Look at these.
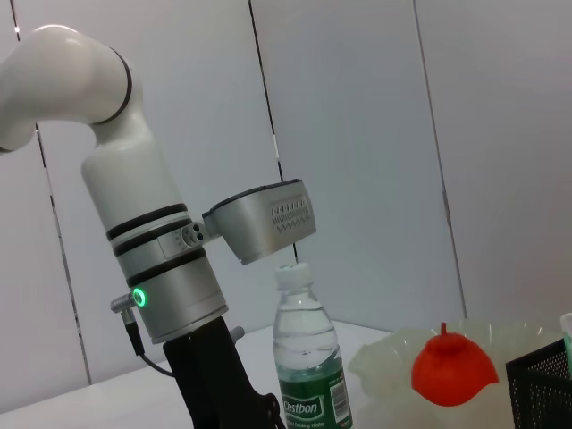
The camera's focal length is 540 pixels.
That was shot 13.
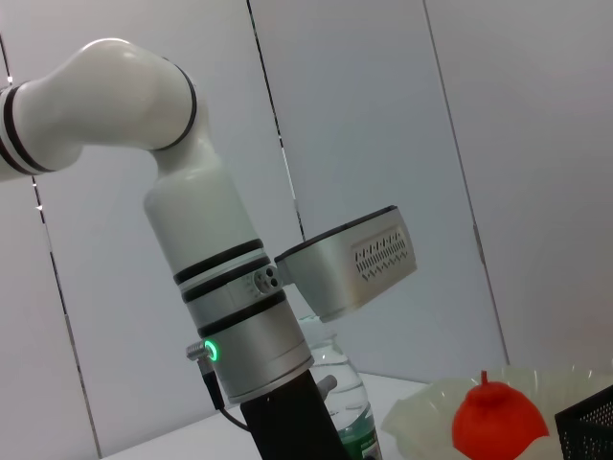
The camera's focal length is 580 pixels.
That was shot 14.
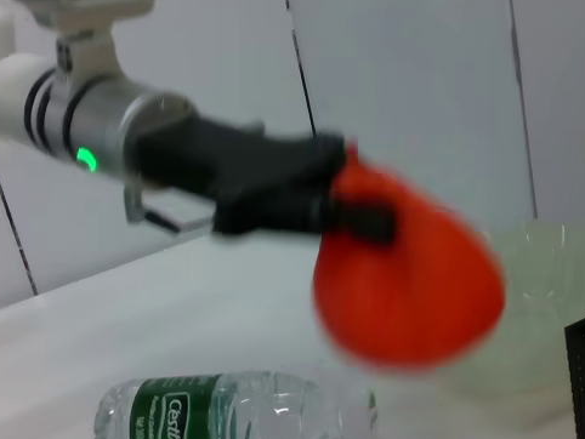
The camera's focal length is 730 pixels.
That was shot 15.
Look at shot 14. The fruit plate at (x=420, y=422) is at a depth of 57.9cm.
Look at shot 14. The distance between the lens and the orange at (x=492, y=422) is 51.9cm.
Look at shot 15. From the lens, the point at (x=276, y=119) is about 100.5cm away.
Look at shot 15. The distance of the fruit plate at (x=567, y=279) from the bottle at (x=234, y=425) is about 30.2cm.
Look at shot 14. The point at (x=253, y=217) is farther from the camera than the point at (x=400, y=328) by 14.3cm.
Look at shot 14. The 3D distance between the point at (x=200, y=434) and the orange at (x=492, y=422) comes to 47.8cm.
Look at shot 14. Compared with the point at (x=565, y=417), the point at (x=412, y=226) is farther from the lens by 44.8cm.
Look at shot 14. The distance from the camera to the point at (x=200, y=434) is 84.8cm.
